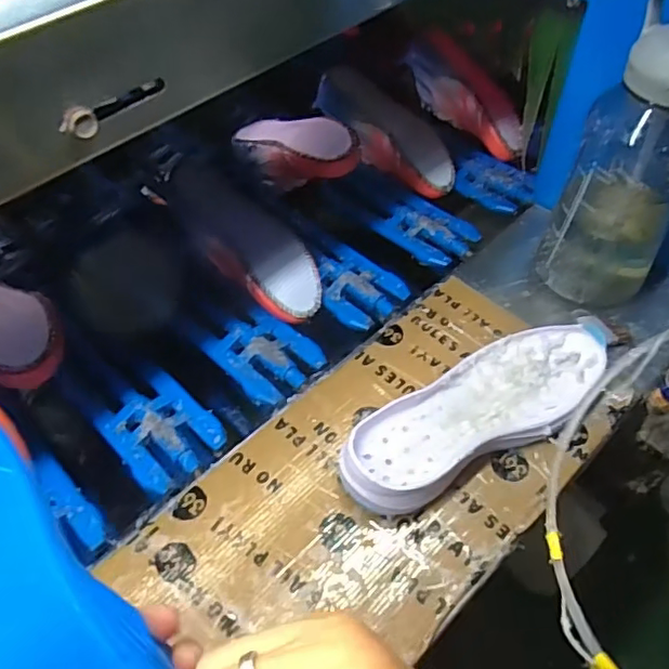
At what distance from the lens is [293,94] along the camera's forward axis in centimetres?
103.6

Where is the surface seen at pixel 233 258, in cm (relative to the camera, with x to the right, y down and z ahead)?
(-12.0, -9.0, 72.6)

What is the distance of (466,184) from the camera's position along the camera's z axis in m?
0.881

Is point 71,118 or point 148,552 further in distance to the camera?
point 148,552

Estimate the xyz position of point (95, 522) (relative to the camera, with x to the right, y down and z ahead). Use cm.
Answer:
(-22.7, 17.8, 58.2)

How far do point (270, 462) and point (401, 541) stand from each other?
0.138 meters

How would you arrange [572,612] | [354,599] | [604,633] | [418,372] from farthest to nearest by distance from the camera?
1. [604,633]
2. [418,372]
3. [354,599]
4. [572,612]

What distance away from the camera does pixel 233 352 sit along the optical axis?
700mm

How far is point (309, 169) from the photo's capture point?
0.740 m

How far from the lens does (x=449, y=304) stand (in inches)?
26.91

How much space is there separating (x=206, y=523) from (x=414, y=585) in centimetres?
18.5

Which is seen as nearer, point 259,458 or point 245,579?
point 245,579

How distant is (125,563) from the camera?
1.689 feet

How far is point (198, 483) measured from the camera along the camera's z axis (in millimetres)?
558

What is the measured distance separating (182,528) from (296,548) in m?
0.101

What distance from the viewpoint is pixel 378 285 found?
75.4 centimetres

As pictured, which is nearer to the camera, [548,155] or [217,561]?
[217,561]

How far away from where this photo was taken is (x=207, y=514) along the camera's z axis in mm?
539

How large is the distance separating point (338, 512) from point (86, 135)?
363mm

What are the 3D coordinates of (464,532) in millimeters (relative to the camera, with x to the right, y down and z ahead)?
(112, 170, 526)

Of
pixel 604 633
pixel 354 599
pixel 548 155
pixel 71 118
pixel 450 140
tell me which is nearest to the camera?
pixel 71 118

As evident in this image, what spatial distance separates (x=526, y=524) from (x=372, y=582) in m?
0.142

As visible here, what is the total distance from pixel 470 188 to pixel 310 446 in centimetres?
48.5
